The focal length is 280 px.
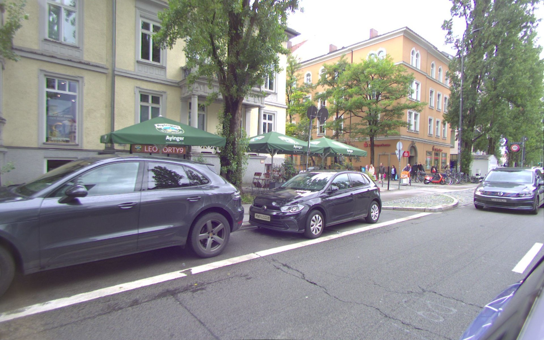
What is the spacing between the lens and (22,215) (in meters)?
3.07

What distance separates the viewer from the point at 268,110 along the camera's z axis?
790 inches

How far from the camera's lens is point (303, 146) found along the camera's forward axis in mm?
12540

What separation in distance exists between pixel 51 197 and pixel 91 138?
11.6 m

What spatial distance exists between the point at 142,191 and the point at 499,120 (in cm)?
3326

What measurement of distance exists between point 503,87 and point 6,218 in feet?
112

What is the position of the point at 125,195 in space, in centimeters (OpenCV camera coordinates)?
(-196, 38, 386)

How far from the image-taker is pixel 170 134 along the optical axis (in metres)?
8.68

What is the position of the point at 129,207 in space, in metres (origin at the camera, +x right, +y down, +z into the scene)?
(-1.87, 0.53, 3.80)

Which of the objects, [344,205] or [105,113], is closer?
[344,205]

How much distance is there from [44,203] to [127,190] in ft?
2.99

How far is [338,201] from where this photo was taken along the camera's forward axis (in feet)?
21.6

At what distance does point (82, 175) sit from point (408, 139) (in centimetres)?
3616

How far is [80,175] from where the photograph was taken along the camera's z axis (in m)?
3.56

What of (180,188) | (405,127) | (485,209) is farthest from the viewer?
(405,127)

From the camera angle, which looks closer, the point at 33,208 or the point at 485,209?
the point at 33,208

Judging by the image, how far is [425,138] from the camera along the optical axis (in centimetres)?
3649

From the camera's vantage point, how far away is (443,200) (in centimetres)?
1189

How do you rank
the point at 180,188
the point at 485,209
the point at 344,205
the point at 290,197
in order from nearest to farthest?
1. the point at 180,188
2. the point at 290,197
3. the point at 344,205
4. the point at 485,209

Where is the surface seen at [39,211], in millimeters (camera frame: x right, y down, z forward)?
(-2576, 485, 3161)

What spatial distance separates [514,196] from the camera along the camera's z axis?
31.6 ft

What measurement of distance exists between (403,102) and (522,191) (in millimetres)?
25502

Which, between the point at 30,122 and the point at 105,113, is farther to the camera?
the point at 105,113
